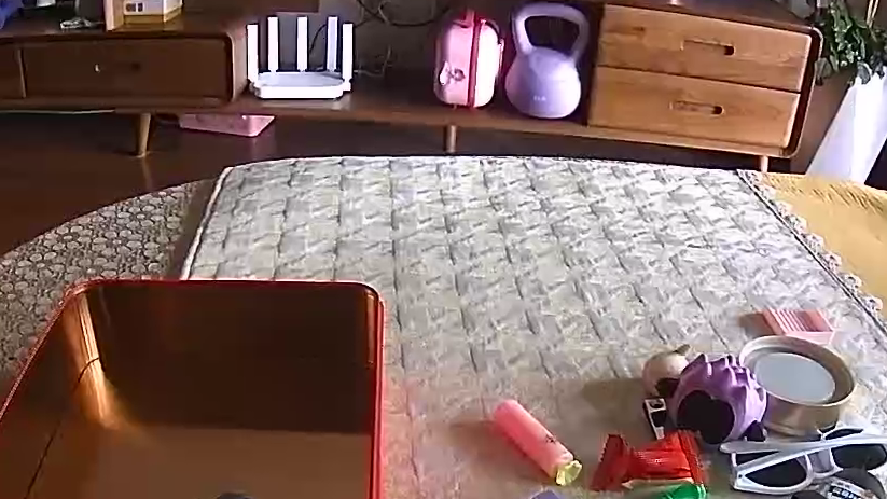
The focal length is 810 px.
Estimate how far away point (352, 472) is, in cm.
40.3
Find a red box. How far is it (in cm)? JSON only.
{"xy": [155, 399], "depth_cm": 42.9}
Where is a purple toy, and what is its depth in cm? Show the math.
Position in the image: (719, 404)
Edges: (685, 370), (747, 431)
Apparent size = √((747 − 685)² + (431 − 370)²) = 87 px
Real size ≈ 4.8 cm
Distance = focal length × real size / apparent size = 810 × 4.8 / 87 = 44.7 cm
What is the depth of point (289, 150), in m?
1.960
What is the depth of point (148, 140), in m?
1.854
